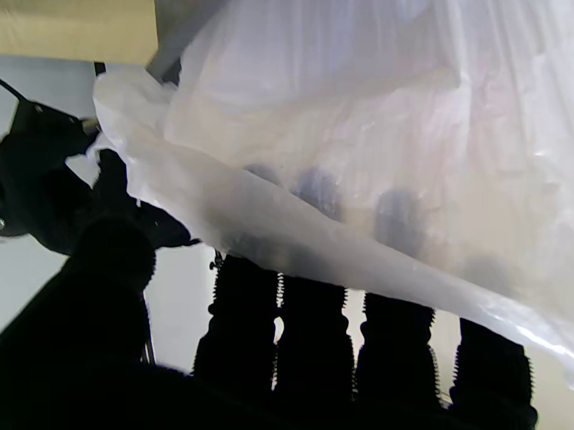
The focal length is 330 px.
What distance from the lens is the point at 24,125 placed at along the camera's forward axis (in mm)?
247

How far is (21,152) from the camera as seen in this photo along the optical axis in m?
0.219

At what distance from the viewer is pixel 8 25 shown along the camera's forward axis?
0.582 m

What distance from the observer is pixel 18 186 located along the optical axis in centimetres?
21.3

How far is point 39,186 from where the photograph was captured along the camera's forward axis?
221 millimetres

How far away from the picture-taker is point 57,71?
852 mm

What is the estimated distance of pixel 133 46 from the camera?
719 millimetres

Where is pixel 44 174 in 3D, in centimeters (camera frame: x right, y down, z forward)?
(-16.8, -2.8, 22.4)

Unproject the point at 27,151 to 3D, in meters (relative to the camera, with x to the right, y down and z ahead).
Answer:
(-0.179, -0.043, 0.221)

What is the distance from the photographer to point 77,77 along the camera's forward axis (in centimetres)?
87.8

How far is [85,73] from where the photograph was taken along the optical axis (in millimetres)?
885
